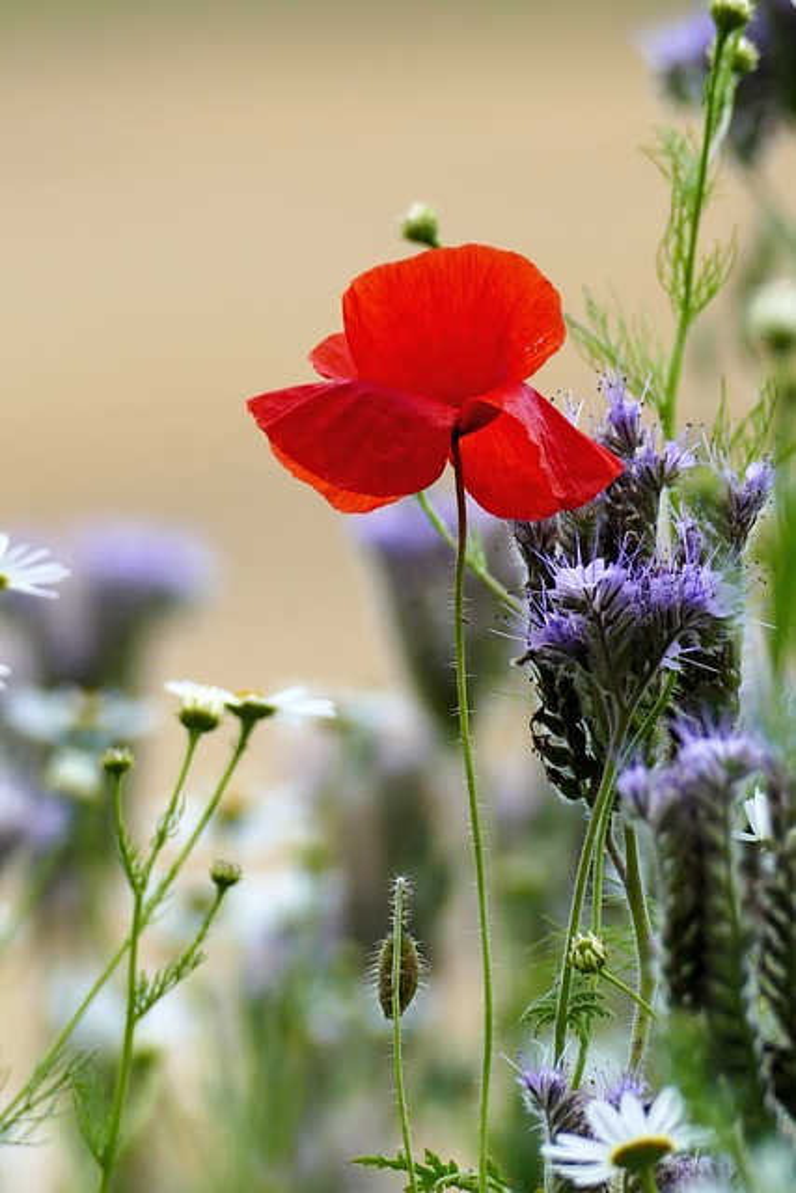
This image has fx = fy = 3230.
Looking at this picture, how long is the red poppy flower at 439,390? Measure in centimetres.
6.8
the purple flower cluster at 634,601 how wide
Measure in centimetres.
4.1
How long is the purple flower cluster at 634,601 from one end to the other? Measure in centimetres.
6.9
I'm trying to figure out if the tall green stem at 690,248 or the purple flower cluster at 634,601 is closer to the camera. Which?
purple flower cluster
